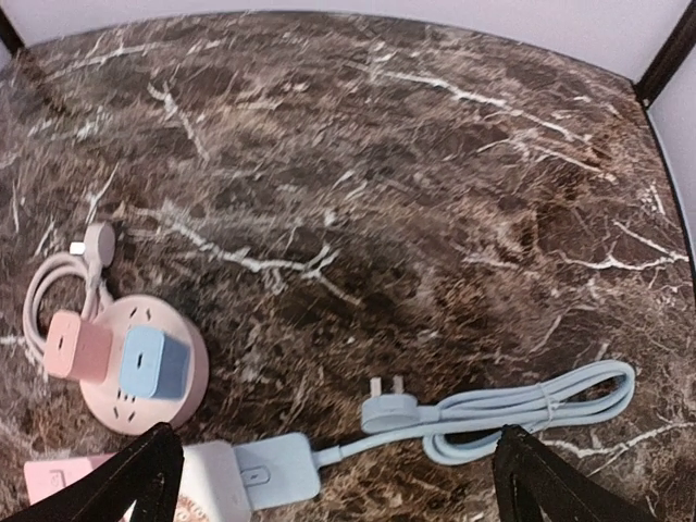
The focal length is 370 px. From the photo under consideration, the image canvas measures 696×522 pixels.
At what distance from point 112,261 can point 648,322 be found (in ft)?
1.609

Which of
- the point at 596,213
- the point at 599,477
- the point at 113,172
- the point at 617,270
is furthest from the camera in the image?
the point at 113,172

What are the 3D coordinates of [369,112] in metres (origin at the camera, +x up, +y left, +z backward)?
(0.147, -0.031, -0.347)

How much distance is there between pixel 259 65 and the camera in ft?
1.252

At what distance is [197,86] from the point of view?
0.373m

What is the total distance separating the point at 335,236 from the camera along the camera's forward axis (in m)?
0.295

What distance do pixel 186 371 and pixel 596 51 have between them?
64.4 centimetres

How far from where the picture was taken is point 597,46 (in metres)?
0.393

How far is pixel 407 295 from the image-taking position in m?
0.275

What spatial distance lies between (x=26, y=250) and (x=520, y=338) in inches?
18.62

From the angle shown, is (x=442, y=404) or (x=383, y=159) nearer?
(x=442, y=404)

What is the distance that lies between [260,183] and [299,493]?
245mm

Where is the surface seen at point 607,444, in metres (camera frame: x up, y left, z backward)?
(-0.146, -0.217, -0.221)

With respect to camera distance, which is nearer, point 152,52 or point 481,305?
point 481,305

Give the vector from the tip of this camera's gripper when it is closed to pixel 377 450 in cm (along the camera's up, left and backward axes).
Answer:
(-7.7, -2.7, -13.8)

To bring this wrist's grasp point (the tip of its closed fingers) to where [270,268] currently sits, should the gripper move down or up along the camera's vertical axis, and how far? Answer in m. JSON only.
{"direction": "up", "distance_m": 0.047}

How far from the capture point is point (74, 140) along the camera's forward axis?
35.2 cm

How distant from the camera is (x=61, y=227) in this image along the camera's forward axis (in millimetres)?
305

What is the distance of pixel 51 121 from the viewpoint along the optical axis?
371 mm

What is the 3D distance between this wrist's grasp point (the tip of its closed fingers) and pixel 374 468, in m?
0.161

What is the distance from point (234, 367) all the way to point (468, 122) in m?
0.311

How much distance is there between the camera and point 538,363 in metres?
0.251

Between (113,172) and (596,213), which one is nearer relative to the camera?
(596,213)

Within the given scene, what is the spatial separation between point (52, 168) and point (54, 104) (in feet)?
0.439

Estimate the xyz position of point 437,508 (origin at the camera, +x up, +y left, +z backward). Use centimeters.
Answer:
(-17.0, -6.9, -21.3)

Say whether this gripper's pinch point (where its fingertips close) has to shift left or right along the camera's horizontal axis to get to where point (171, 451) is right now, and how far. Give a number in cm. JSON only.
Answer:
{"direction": "left", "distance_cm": 4.7}

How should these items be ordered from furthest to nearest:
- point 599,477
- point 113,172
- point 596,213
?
point 113,172 > point 596,213 > point 599,477
